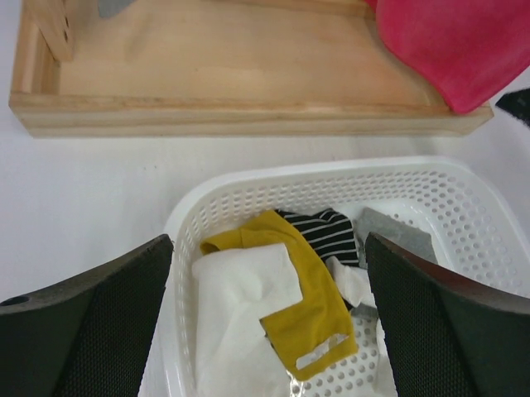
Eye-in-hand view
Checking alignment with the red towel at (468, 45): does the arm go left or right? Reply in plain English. To line up with the red towel at (468, 45), the gripper must shift right.
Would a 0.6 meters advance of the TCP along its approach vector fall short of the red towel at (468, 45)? No
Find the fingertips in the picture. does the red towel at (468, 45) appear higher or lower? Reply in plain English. The red towel at (468, 45) is higher in the picture.
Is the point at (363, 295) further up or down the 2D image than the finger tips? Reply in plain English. The point at (363, 295) is further down in the 2D image.
